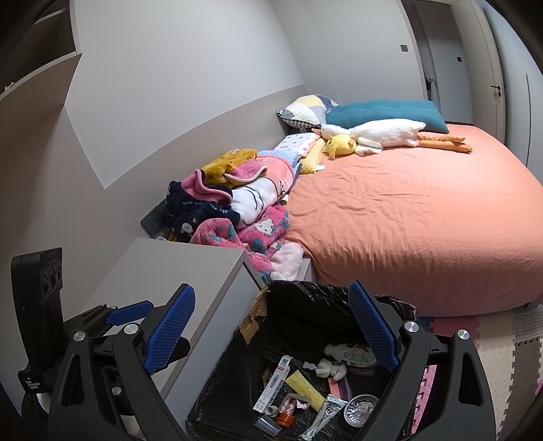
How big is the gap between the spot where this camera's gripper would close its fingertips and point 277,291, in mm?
316

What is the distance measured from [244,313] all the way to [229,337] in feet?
0.200

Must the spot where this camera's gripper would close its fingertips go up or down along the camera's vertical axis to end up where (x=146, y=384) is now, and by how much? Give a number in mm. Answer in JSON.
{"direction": "down", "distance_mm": 20}

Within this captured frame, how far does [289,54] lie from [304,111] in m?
1.202

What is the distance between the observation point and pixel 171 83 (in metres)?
0.691

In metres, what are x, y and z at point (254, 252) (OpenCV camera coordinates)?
(-0.060, 0.077, 0.668)

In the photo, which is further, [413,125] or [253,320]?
[413,125]

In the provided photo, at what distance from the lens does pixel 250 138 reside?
1.239 metres

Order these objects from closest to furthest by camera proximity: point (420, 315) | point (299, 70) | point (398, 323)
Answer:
point (398, 323) → point (420, 315) → point (299, 70)

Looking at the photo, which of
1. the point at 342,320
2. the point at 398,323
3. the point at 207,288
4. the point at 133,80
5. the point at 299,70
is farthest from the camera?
the point at 299,70

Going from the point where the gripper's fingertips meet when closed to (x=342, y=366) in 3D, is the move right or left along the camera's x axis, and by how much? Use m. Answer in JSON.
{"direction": "right", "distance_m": 0.157}

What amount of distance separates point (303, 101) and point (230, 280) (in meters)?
1.805

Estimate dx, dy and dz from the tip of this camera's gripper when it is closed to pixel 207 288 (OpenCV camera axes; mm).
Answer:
(-119, 72, 225)

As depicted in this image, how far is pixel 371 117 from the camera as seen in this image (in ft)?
4.287

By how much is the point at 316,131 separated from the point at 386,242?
1158mm

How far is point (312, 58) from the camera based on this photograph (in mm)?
1929

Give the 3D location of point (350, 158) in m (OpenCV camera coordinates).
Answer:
(0.480, -0.435, 1.179)

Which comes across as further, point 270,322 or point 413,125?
point 413,125

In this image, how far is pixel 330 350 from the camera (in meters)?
0.427

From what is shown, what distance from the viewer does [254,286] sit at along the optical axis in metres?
0.437

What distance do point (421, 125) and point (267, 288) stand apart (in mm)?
1390

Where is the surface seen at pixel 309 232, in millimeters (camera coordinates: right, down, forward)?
(140, 15, 796)

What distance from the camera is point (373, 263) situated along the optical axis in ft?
2.168

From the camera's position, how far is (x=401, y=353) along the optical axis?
0.063m

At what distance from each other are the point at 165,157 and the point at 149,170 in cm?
9.3

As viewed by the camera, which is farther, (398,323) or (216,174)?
(216,174)

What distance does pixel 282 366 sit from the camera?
0.435 meters
